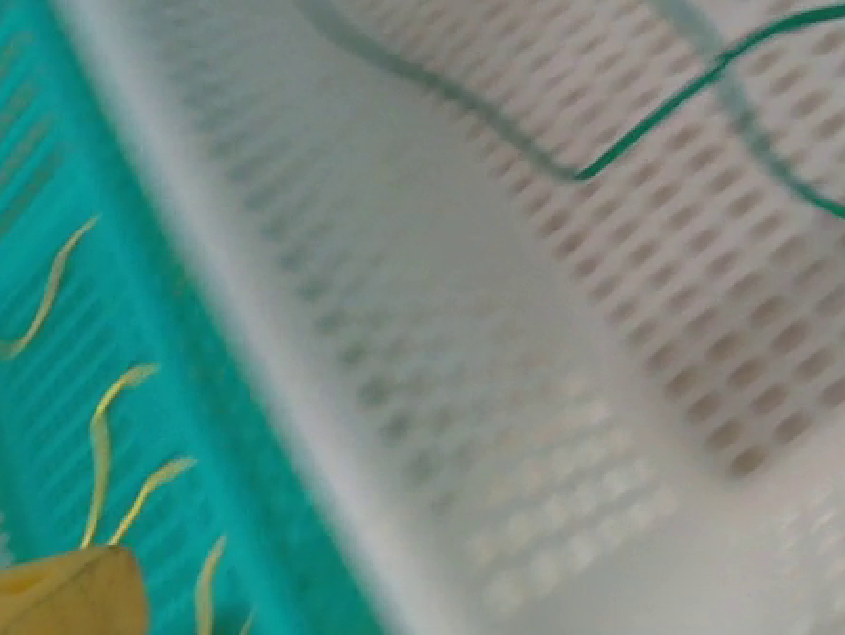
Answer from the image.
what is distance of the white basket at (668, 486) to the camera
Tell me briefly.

208mm, roughly.

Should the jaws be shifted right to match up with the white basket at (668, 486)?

yes

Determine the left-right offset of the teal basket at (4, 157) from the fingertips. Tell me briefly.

For the teal basket at (4, 157): 233mm left.

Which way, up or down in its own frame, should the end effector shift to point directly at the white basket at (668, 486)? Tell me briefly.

Go down.

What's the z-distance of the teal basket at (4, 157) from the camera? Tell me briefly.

354mm from the camera.

